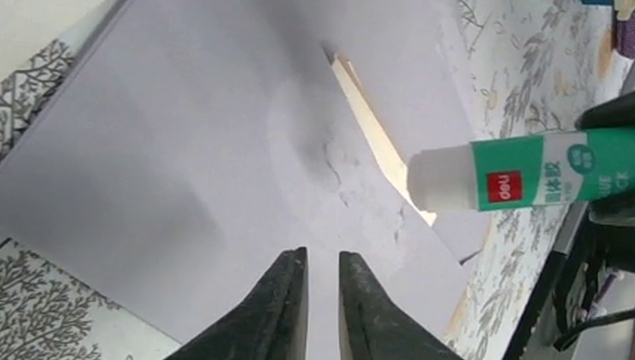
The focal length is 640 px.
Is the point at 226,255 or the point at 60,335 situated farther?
the point at 226,255

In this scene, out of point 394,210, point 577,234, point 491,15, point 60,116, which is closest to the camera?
point 60,116

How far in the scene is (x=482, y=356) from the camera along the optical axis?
0.360 metres

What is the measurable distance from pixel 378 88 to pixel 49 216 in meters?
0.121

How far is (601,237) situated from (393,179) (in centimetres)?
33.0

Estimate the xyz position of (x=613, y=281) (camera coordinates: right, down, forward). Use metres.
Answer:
(0.264, 0.091, 0.561)

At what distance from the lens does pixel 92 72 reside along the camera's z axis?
5.14 inches

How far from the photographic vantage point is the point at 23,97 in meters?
0.121

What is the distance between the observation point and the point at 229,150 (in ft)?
0.549

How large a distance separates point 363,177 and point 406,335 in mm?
131

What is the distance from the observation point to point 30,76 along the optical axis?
12.2 centimetres

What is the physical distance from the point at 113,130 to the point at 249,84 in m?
0.042

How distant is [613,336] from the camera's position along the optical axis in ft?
2.257

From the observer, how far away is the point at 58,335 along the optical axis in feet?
0.448

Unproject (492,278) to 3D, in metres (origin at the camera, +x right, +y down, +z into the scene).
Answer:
(0.097, 0.055, 0.352)

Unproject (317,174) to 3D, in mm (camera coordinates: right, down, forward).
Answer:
(0, -2, 199)

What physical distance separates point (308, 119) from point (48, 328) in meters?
0.092

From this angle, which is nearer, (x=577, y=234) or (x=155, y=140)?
(x=155, y=140)

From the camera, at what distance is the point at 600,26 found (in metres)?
0.435

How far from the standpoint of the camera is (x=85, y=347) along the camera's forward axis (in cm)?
14.3

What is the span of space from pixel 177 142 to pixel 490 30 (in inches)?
7.34

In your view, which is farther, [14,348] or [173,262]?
[173,262]

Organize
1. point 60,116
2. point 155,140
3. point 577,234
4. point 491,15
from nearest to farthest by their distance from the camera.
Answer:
point 60,116
point 155,140
point 491,15
point 577,234
